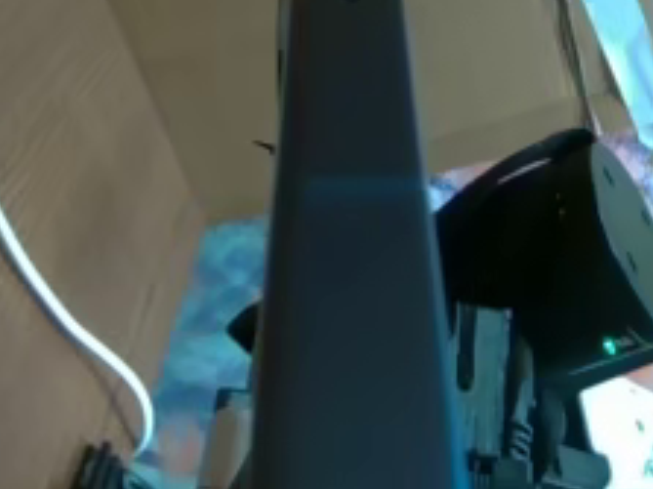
Seen from the camera, the spot at pixel (625,259) lies at a depth of 23.9 centimetres.
Seen from the camera, the spot at pixel (616,405) lies at a depth of 36.5 centimetres.
Seen from the camera, the spot at pixel (569,387) lies at a depth of 27.0 centimetres.
Seen from the camera, the spot at pixel (493,311) lies at a depth of 25.4 centimetres.
Seen from the camera, the spot at pixel (83,54) lies at a depth of 87.3 centimetres.
Seen from the camera, the spot at pixel (57,62) lies at a depth of 81.6 centimetres.
